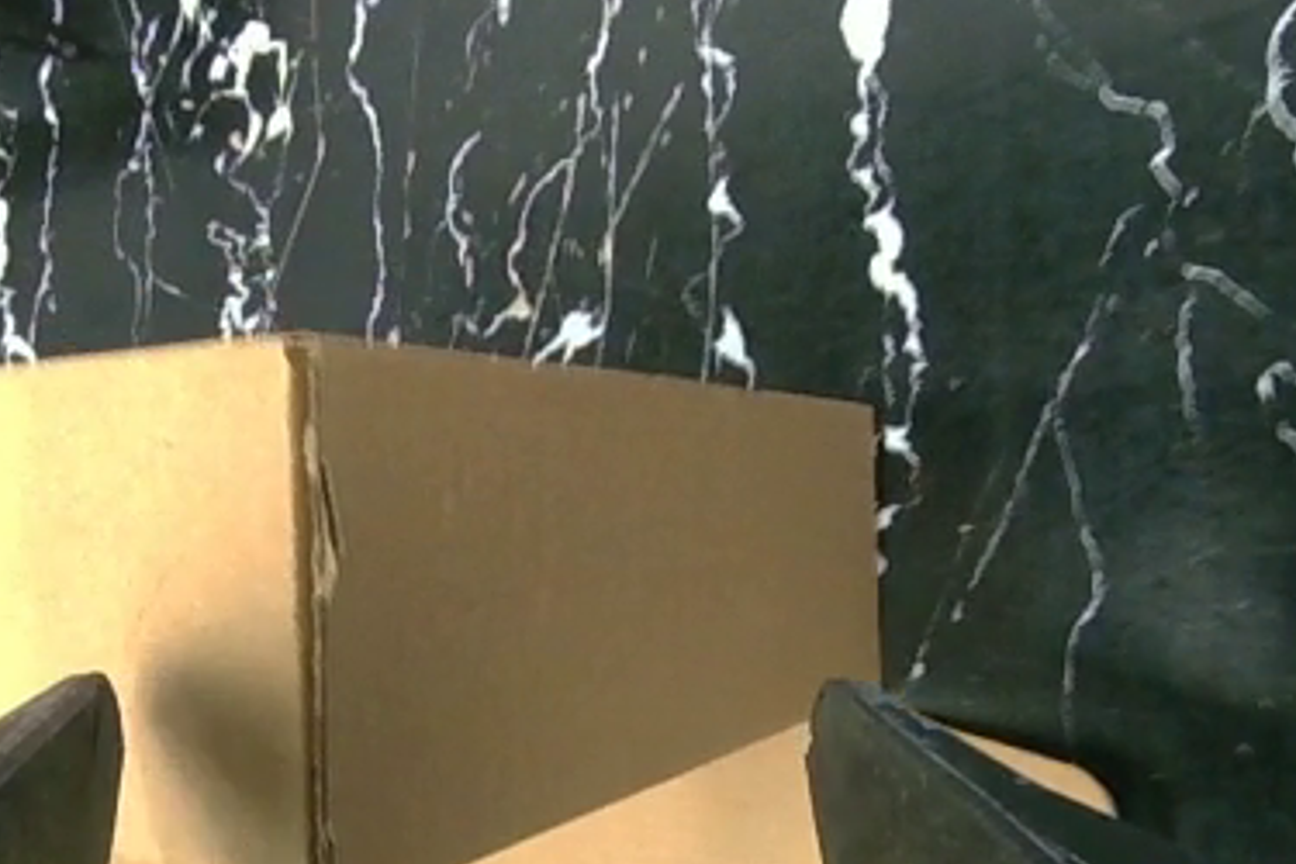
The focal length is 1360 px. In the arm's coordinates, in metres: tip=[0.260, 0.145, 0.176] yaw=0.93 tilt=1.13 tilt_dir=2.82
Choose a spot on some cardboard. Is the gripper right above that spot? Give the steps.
Cardboard: pixel (412, 603)
Where the gripper would land: (908, 724)
Offset right in the picture ≈ -0.005 m
Offset up in the picture ≈ 0.012 m
Picture right, in the arm's axes = (cos(yaw), sin(yaw)) = (cos(0.93), sin(0.93)) = (0.598, 0.802)
Picture up, in the arm's axes = (-sin(yaw), cos(yaw)) = (-0.802, 0.598)
Move = offset right × picture right + offset up × picture up = -0.005 × (0.598, 0.802) + 0.012 × (-0.802, 0.598) = (-0.013, 0.003) m
Goal = tip + move = (0.260, 0.145) + (-0.013, 0.003) = (0.247, 0.148) m
Distance to move = √((-0.013)² + 0.003²) = 0.013 m
Lined up (within 0.02 m)? 0.013 < 0.02, so yes
